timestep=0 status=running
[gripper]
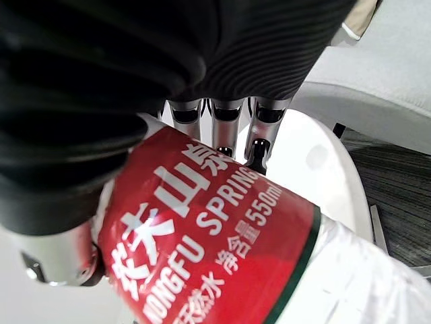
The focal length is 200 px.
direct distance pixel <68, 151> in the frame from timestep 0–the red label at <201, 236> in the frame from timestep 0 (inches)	1.7
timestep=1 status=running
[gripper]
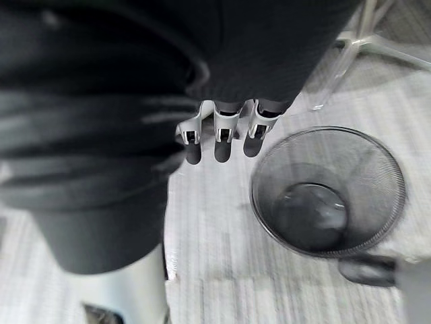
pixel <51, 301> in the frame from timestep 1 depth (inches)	30.2
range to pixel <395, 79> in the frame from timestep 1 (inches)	21.5
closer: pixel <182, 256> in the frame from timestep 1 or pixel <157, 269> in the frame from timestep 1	pixel <157, 269> in the frame from timestep 1
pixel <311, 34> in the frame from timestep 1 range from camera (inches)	2.2
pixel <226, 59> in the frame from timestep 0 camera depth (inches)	2.4
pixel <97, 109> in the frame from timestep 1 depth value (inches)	1.7
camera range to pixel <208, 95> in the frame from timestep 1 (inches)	2.9
